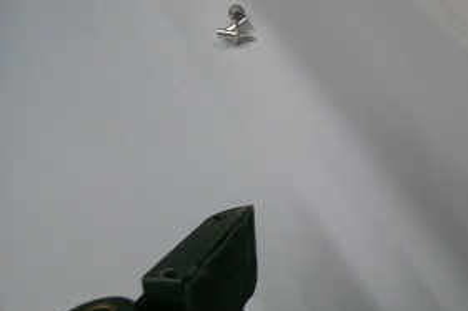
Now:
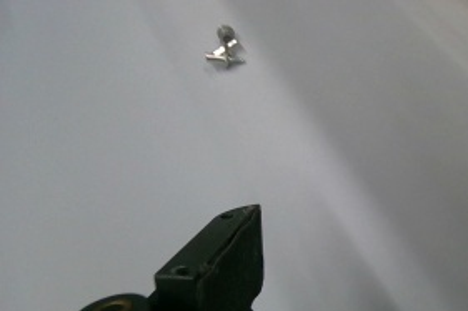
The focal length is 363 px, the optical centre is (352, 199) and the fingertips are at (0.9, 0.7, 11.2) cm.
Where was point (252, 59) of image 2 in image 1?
[261, 37]
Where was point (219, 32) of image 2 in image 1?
[230, 10]
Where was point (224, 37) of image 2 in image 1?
[234, 14]
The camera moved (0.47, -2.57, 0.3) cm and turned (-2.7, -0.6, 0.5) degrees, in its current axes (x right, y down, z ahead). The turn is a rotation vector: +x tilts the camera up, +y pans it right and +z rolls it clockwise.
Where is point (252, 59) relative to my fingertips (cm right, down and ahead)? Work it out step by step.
Match in image 1: (261, 37)
Lens distortion: small
With the camera's turn undone = (261, 37) rotated by (2.7, 0.6, -0.5) degrees = (262, 17)
Parallax in y = 17 - 59 = -42 px
Pixels from centre = 17 - 199 = -182 px
Depth = (focal length · move down - pixels from centre · move ahead) / parallax = (363 · (-2.57) - (-182) · 0.3) / (-42) = (-932.91 - (-54.6)) / (-42) = -878.31 / (-42) = 20.9 cm
Right of the camera = (x - centre x) · depth / focal length = (252 - 352) · 20.9 / 363 = -5.8 cm
Down from the camera = (y - centre y) · depth / focal length = (59 - 199) · 20.9 / 363 = -8.1 cm
From the fingertips = (right, down, depth) - fingertips = (-5.8, -8.1, 20.9) - (0.9, 0.7, 11.2) = (-6.7, -8.8, 9.7) cm
Between the fingers? no
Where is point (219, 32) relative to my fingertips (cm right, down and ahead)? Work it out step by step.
Match in image 1: (230, 10)
Lens distortion: small
With the camera's turn undone = (230, 10) rotated by (2.7, 0.6, -0.5) degrees = (229, -10)
Parallax in y = -10 - 32 = -42 px
Pixels from centre = -10 - 199 = -209 px
Depth = (focal length · move down - pixels from centre · move ahead) / parallax = (363 · (-2.57) - (-209) · 0.3) / (-42) = (-932.91 - (-62.7)) / (-42) = -870.21 / (-42) = 20.7 cm
Right of the camera = (x - centre x) · depth / focal length = (219 - 352) · 20.7 / 363 = -7.6 cm
Down from the camera = (y - centre y) · depth / focal length = (32 - 199) · 20.7 / 363 = -9.5 cm
From the fingertips = (right, down, depth) - fingertips = (-7.6, -9.5, 20.7) - (0.9, 0.7, 11.2) = (-8.5, -10.2, 9.5) cm
Between the fingers? no
